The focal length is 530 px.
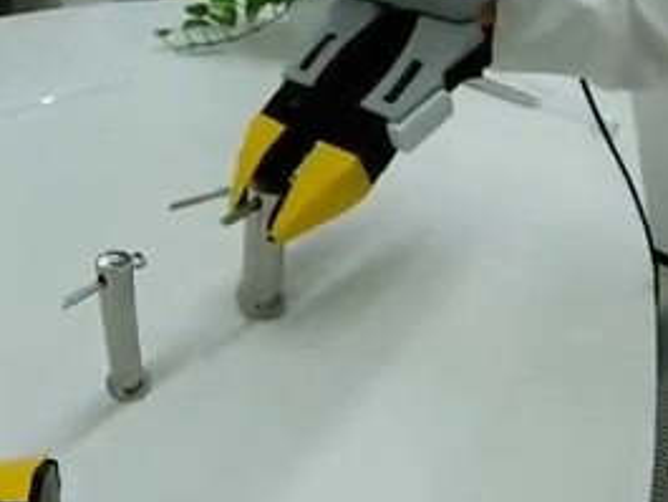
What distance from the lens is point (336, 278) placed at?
0.990ft

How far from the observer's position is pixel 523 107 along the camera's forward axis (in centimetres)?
81.0

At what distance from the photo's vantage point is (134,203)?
1.096 ft

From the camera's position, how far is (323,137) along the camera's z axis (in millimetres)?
250

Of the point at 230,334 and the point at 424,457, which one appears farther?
the point at 230,334

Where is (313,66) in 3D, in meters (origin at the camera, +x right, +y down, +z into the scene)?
(-0.010, -0.088, 0.246)

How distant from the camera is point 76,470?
168 millimetres

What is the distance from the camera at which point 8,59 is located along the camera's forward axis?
0.60m

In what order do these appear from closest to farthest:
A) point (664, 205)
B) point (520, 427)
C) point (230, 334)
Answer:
point (520, 427) → point (230, 334) → point (664, 205)

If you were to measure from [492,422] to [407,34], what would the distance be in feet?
0.62

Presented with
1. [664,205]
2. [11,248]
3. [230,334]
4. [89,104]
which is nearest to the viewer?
[230,334]

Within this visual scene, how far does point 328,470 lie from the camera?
192 millimetres

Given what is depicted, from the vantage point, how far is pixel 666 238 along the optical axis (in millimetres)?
2101

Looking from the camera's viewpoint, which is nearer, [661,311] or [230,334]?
[230,334]

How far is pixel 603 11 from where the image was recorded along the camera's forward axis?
0.24 meters

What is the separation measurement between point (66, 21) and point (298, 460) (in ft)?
3.20

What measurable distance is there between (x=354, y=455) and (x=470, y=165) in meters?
0.37

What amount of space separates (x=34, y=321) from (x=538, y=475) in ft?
0.78

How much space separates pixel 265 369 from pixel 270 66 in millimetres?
574

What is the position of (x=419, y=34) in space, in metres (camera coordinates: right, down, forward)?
(0.040, -0.101, 0.234)

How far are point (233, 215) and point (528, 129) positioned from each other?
565 mm

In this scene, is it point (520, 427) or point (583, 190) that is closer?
point (520, 427)

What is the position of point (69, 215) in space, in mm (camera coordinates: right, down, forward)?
(-167, -21, 308)
